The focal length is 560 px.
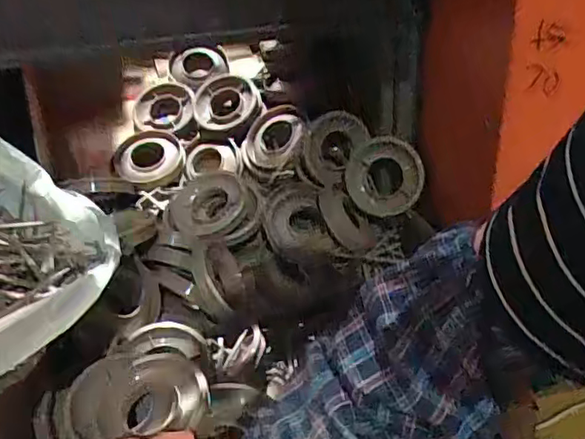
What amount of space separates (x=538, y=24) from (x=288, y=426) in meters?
0.486

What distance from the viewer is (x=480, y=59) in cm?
99.5

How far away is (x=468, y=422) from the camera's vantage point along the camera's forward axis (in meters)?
0.316

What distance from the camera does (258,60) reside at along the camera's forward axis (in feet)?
4.357

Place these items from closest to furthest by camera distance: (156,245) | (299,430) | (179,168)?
(299,430), (156,245), (179,168)

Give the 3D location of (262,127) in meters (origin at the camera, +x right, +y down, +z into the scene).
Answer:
(-0.058, -0.175, 1.064)

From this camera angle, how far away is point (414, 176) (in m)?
0.960

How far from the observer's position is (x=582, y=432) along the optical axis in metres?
0.298

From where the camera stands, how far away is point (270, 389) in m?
0.794

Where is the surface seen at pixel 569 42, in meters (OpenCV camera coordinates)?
(0.303, -0.193, 0.612)

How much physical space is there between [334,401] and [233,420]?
33.9 cm

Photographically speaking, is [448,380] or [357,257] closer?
[448,380]

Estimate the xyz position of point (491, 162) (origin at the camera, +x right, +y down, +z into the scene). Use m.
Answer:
(0.375, -0.108, 1.057)

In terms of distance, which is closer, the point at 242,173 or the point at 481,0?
the point at 481,0

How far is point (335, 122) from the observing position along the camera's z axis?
3.242 ft

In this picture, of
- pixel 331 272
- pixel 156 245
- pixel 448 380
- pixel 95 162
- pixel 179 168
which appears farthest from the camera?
pixel 95 162

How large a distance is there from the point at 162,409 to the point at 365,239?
45.9 cm

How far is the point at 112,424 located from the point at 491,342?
0.519m

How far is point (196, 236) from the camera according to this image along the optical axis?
0.893 meters

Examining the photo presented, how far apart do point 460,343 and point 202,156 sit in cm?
87.1

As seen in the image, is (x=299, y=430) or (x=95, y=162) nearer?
(x=299, y=430)

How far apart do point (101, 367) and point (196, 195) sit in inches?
13.72

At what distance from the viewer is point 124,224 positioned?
0.793 metres
